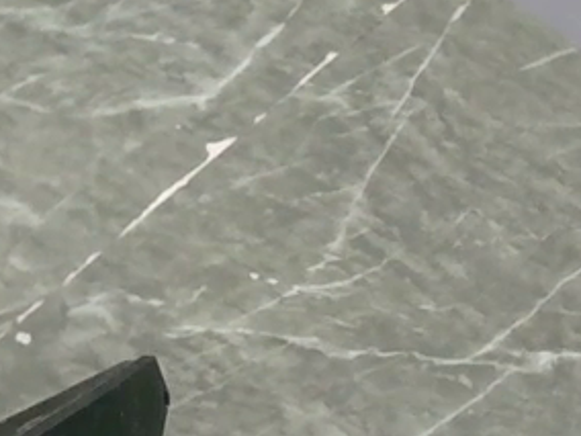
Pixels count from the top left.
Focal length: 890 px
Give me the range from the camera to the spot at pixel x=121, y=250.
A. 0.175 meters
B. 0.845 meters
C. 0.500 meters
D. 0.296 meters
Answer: C. 0.500 meters
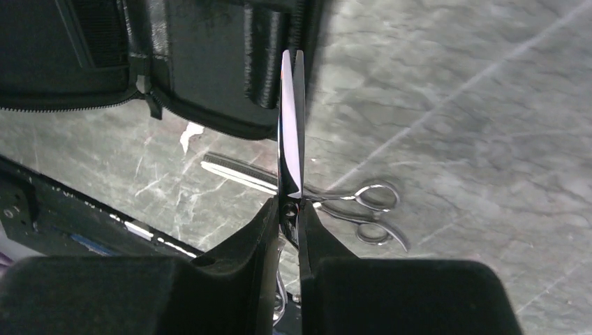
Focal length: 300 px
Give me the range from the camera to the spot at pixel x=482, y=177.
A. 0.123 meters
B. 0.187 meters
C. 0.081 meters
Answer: B. 0.187 meters
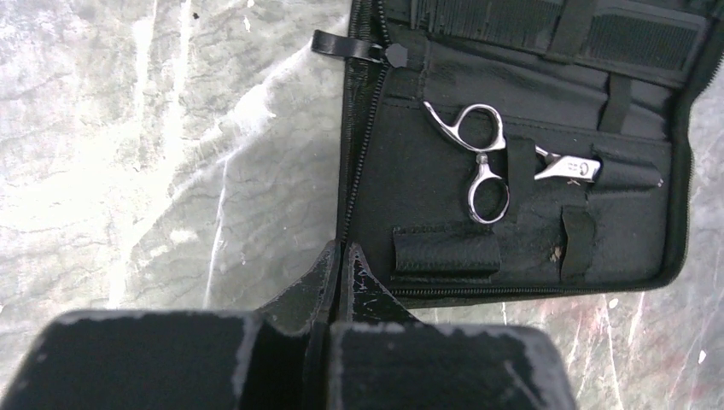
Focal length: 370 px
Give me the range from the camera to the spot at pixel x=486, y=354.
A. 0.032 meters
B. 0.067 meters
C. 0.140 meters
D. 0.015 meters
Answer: A. 0.032 meters
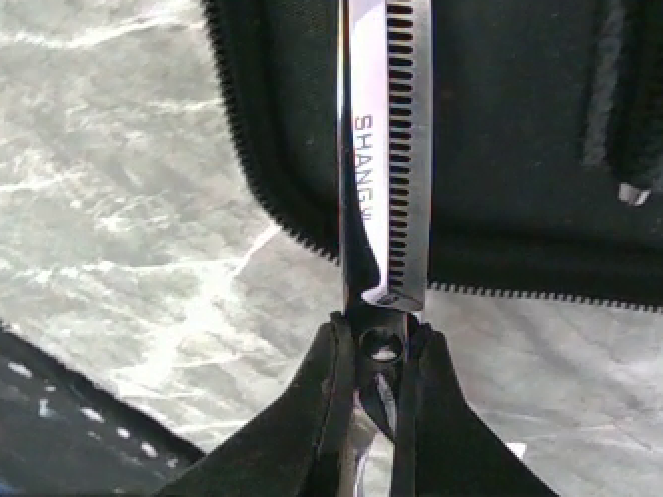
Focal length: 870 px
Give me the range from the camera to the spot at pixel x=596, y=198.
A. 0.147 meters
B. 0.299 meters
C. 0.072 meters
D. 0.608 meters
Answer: A. 0.147 meters
